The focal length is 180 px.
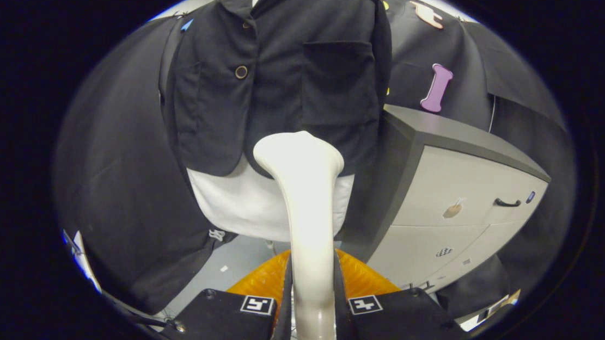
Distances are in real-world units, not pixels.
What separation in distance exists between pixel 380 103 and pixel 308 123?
0.131 m

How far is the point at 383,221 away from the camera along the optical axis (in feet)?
0.836

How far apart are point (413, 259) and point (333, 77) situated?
0.453 m

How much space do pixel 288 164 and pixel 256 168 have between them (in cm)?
15.7

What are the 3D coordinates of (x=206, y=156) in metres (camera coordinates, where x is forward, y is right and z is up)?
(0.281, -0.174, 0.031)

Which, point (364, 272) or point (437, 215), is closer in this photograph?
point (364, 272)

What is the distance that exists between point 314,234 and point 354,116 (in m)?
0.191

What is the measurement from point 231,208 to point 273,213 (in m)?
0.090

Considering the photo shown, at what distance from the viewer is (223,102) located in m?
0.237

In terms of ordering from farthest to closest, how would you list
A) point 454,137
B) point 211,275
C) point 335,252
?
point 211,275 → point 454,137 → point 335,252

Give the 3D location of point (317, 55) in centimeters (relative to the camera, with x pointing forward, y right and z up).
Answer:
(19.3, 1.7, 18.6)

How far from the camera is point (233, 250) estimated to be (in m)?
1.209

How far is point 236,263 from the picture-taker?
108.9 cm

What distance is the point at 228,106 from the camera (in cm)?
23.7

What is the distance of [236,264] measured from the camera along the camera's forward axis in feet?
3.536

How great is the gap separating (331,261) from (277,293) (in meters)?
0.049

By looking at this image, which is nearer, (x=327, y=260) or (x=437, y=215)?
(x=327, y=260)

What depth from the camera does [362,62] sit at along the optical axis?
0.196 m

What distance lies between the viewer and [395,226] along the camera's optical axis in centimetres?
24.8

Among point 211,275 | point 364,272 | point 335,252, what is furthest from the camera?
point 211,275

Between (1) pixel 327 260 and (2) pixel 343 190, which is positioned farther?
(2) pixel 343 190

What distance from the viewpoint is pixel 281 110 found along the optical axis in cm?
23.8

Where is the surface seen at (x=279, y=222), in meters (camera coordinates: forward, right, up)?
(0.333, -0.047, -0.119)
